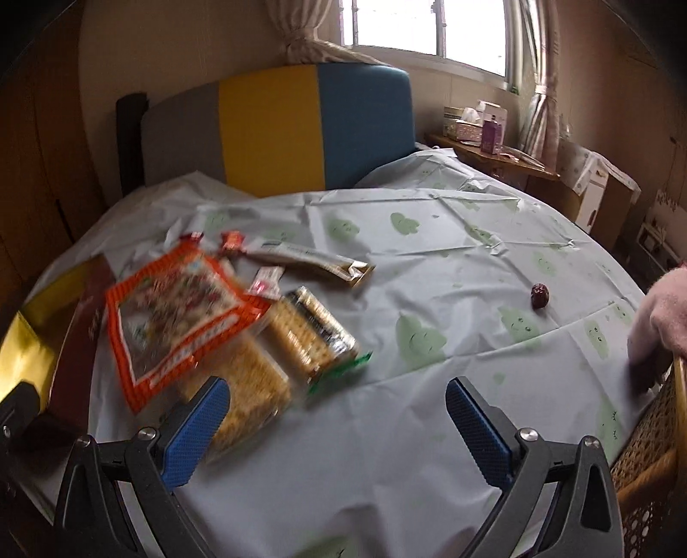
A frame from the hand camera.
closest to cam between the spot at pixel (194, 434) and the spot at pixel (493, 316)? spot at pixel (194, 434)
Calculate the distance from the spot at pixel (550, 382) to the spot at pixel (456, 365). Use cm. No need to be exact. 10
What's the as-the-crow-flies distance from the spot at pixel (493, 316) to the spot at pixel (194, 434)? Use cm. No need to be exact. 28
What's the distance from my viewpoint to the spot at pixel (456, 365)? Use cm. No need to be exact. 20
